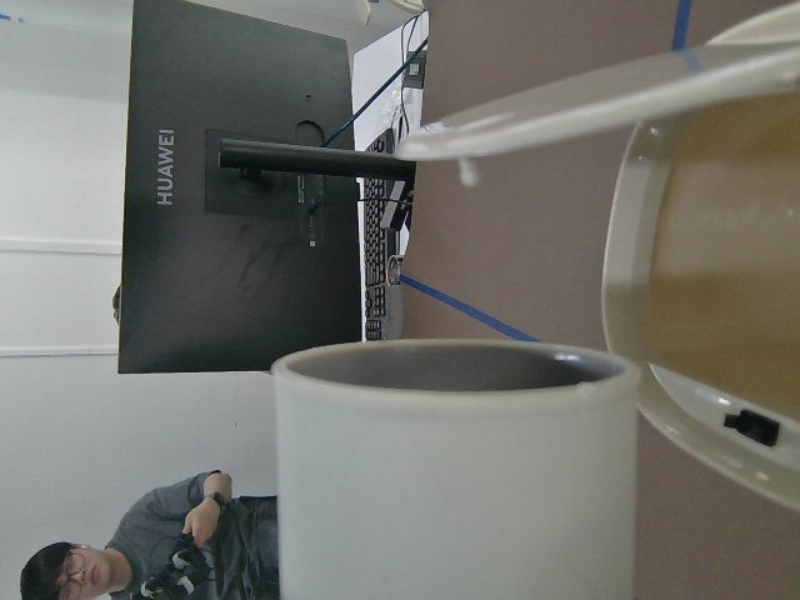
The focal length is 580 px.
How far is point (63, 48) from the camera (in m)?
2.191
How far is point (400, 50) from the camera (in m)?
1.045
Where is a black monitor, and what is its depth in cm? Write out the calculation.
Pixel: (243, 275)
Edge pixels: (125, 186), (355, 186)
Size in pixels = 355 − 125 = 230 px
Actual size ≈ 31.2 cm
Distance from the camera = focal length × actual size ÷ size in pixels = 580 × 31.2 ÷ 230 = 78.7 cm
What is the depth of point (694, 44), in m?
0.339
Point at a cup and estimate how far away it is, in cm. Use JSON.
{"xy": [454, 469], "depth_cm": 10.9}
